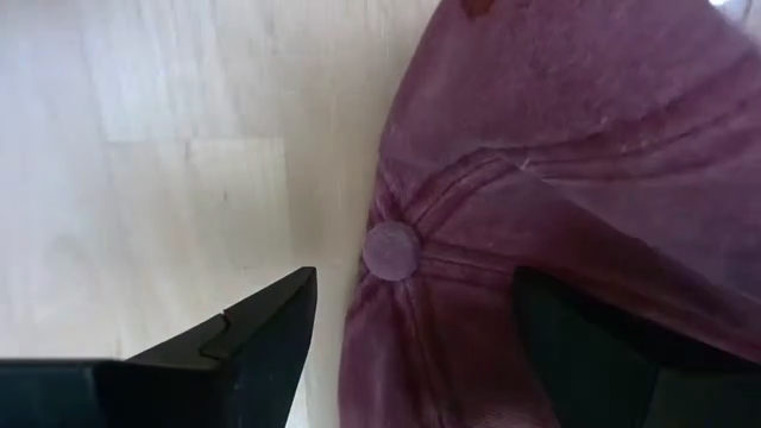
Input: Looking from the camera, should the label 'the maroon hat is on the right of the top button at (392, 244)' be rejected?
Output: no
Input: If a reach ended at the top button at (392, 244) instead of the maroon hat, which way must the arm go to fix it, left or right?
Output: right
